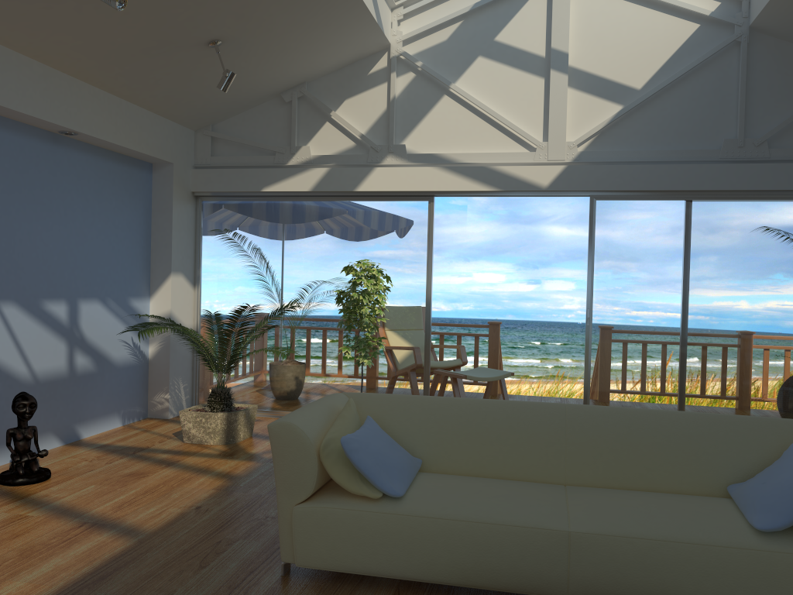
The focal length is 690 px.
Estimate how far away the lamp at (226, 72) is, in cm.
484.0
